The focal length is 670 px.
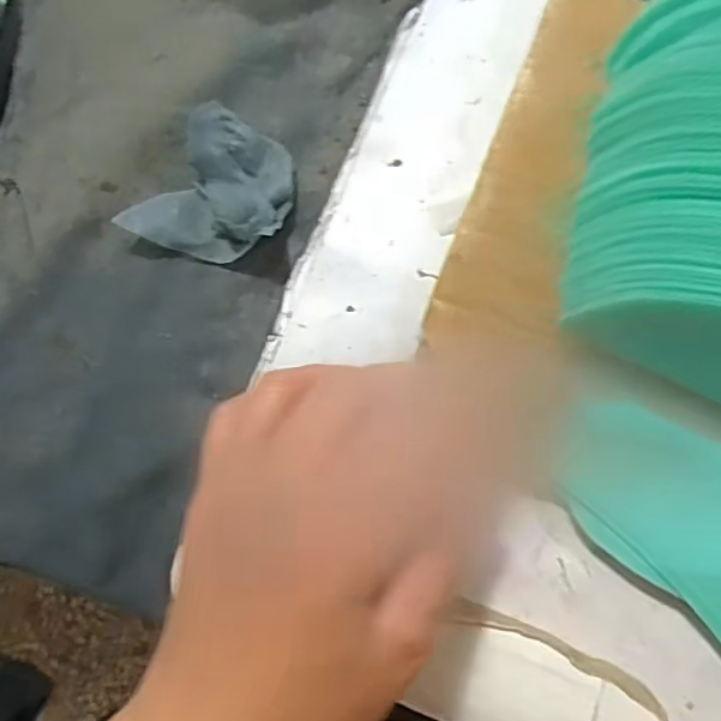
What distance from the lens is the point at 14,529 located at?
0.283m

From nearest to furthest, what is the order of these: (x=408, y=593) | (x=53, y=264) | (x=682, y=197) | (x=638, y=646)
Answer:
(x=408, y=593) → (x=682, y=197) → (x=638, y=646) → (x=53, y=264)

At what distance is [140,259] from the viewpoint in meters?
0.287

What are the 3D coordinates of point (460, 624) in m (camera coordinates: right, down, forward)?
(0.039, 0.102, 0.259)

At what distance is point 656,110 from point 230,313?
179 mm

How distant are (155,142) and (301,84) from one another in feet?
0.224

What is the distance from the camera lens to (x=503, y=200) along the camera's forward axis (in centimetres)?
27.5

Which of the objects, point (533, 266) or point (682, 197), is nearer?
point (682, 197)

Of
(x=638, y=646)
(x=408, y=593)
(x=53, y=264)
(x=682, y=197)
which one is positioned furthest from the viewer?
(x=53, y=264)

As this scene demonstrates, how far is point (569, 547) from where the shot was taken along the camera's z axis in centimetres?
26.3

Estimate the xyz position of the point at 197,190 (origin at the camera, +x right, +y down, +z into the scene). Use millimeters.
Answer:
(-70, -73, 288)

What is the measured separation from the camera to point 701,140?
21.9 centimetres

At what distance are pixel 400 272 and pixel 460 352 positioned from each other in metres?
0.043

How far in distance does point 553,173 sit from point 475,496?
136 mm

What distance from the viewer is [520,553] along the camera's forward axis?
26.4 cm

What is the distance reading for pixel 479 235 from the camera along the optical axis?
0.274m

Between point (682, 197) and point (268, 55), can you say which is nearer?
point (682, 197)

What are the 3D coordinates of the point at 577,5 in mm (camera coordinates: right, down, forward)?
(92, -150, 280)

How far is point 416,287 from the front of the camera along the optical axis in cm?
28.2

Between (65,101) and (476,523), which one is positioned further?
(65,101)

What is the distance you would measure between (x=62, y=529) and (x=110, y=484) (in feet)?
0.095

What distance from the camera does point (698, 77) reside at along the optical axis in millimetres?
222

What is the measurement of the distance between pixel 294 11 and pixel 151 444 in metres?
0.199
